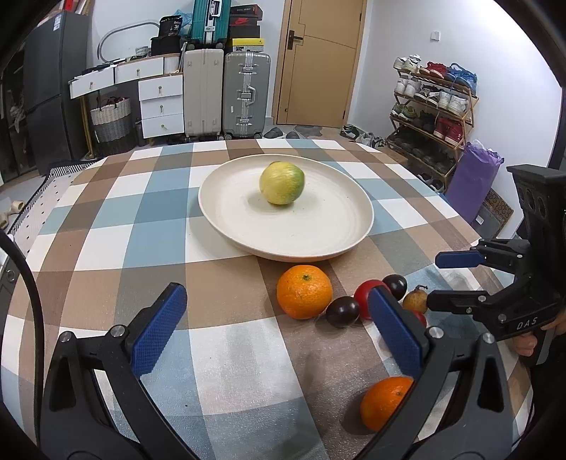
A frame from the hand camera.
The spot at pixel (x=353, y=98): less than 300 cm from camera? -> Yep
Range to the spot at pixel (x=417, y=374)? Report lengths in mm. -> That's 48 mm.
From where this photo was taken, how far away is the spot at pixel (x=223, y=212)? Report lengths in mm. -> Maybe 236 mm.
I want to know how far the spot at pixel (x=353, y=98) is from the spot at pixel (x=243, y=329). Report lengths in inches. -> It's about 106.4 in.
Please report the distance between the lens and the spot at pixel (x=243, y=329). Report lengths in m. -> Somewhere near 0.142 m.
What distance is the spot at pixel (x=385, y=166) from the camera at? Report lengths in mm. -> I'd estimate 423 mm.
